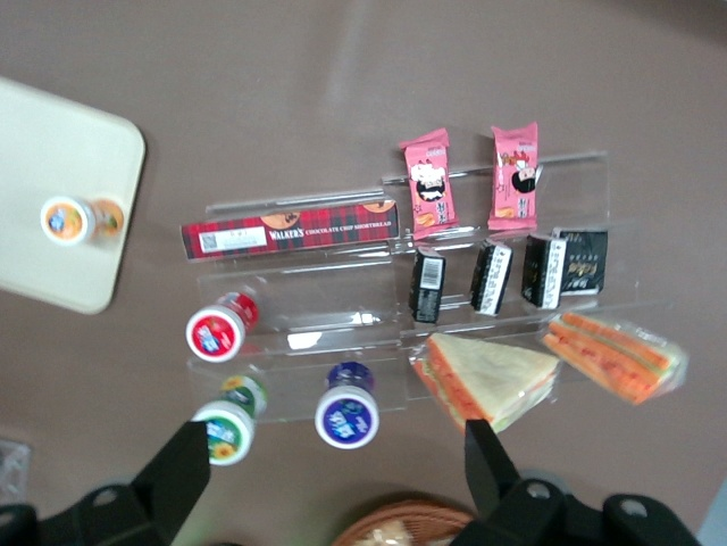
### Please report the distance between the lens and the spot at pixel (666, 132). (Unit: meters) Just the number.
0.568

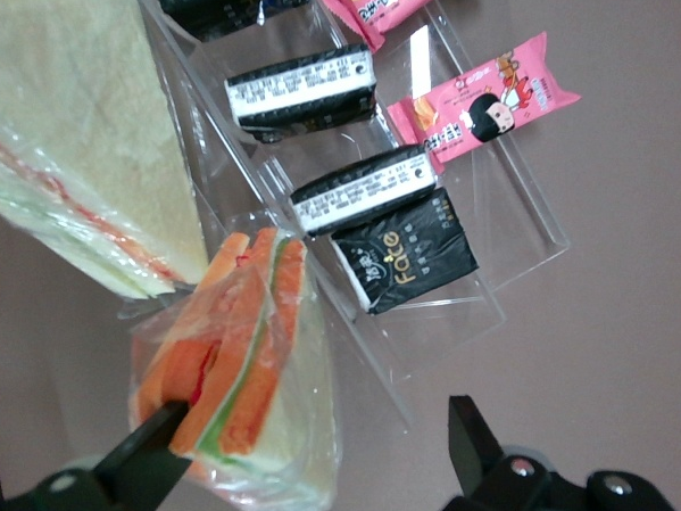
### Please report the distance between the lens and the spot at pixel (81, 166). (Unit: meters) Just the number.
0.155

